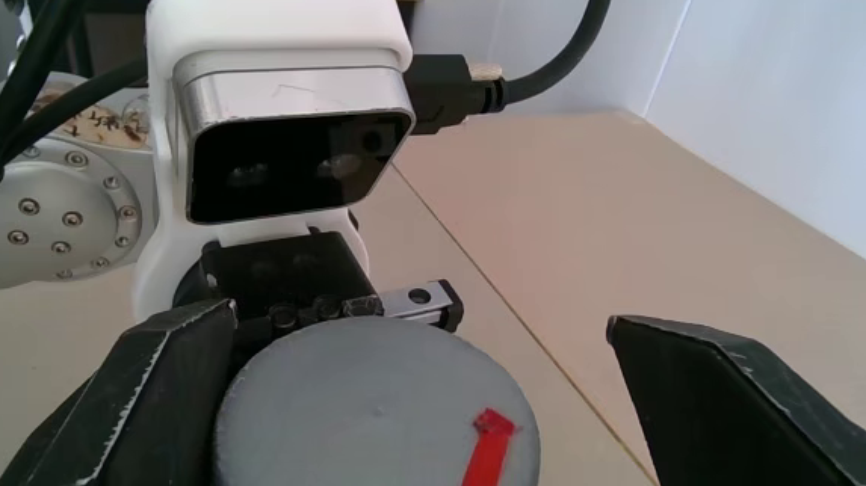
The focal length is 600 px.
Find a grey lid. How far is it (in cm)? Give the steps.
Location: (348, 435)
Endpoints: (217, 417), (536, 479)
Apparent size = √((536 − 217)² + (479 − 417)²) = 325 px
Real size ≈ 4.3 cm
Depth = focal length × real size ÷ apparent size = 600 × 4.3 ÷ 325 = 7.9 cm
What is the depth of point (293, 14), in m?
0.102
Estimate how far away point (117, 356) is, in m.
0.070
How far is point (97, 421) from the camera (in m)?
0.061
